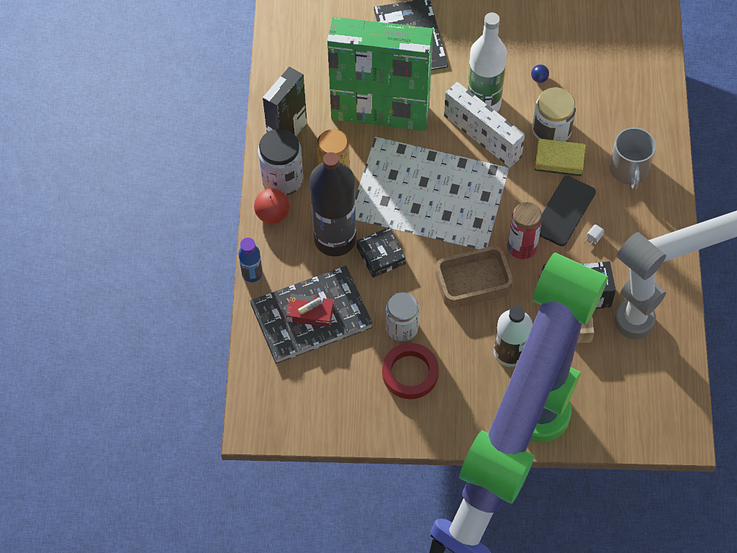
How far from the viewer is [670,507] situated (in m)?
3.749

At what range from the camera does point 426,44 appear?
10.445 ft

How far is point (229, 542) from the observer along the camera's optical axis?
3.717m

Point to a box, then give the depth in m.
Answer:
(312, 315), 3.172 m

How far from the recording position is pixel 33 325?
3.984 meters

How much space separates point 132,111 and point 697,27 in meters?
1.572

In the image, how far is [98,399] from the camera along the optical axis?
388.9 cm

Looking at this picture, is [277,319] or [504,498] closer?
[504,498]

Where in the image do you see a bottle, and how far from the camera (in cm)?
[333,206], 310.4 cm

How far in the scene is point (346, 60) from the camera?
323.8cm

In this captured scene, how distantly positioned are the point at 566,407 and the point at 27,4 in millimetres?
2167

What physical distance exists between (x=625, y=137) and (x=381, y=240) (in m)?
0.565

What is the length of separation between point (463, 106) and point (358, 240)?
36.8cm

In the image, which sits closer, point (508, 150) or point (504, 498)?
point (504, 498)

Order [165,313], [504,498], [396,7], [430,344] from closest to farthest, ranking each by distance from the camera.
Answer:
1. [504,498]
2. [430,344]
3. [396,7]
4. [165,313]

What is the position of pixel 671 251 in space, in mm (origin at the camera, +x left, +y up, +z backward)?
(-553, 45, -2892)

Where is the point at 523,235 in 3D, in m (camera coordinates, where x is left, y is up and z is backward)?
(-0.311, 0.083, -3.185)

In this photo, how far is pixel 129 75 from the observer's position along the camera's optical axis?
4.336m

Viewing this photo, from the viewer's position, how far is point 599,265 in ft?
10.452
